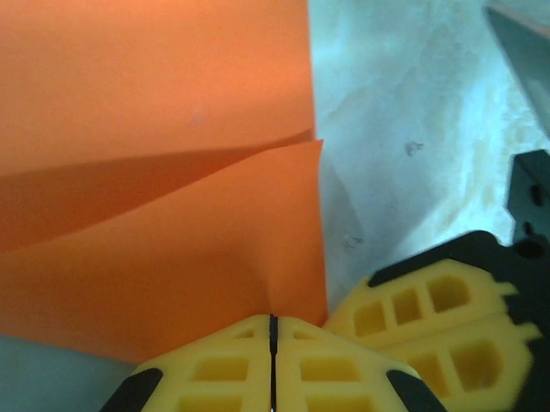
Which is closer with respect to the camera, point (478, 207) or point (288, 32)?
point (288, 32)

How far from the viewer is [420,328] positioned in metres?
0.091

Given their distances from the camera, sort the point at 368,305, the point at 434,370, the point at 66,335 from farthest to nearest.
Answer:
the point at 368,305, the point at 434,370, the point at 66,335

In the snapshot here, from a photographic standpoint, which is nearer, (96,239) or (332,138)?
(96,239)

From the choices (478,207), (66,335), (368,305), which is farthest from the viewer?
(478,207)

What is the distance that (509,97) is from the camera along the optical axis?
226mm

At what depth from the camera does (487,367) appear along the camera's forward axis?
0.080 meters

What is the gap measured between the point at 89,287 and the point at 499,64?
24.0cm

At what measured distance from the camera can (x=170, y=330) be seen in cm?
7.5

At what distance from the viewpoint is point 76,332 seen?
2.44 inches

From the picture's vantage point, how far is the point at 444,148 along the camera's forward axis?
0.166m

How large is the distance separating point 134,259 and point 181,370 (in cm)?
2.3

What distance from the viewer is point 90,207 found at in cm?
6.0

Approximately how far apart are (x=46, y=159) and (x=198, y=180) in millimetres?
28

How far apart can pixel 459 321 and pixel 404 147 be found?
74 millimetres

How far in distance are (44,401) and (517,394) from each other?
9.1 cm

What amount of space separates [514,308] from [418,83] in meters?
0.094

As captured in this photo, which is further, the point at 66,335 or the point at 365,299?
the point at 365,299

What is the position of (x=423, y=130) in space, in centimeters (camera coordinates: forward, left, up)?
(14.7, -6.3, 3.2)

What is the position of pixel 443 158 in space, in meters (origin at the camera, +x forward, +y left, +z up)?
(0.167, -0.081, 0.023)

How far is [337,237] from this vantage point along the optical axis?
116mm

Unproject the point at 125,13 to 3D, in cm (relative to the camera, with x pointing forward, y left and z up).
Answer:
(6.1, 2.7, 3.4)

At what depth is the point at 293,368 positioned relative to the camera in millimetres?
64
